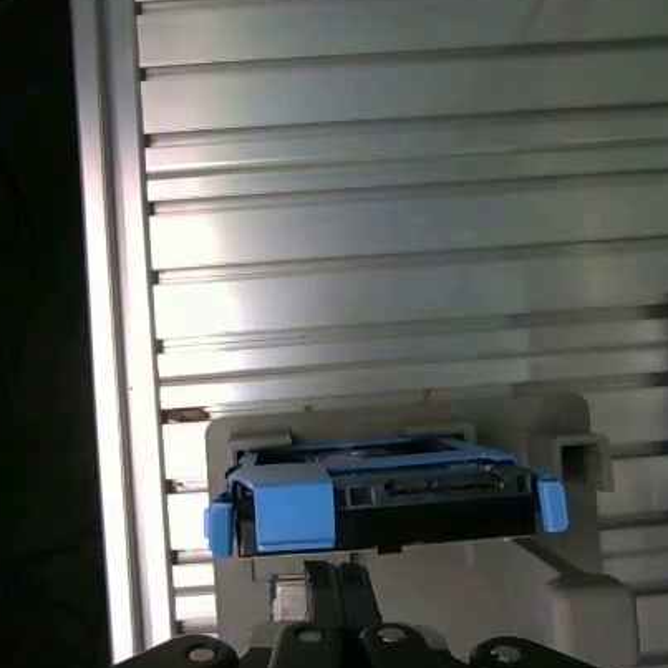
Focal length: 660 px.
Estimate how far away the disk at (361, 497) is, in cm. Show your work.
True size ≈ 11.2 cm
Edge pixels: (209, 508), (558, 484)
Size in pixels = √((558 - 209)² + (508 - 484)²) = 350 px
Depth = focal length × true size / size in pixels = 660 × 11.2 / 350 = 21.1 cm
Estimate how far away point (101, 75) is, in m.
0.378
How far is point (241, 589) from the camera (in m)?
0.357
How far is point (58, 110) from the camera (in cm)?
121.5
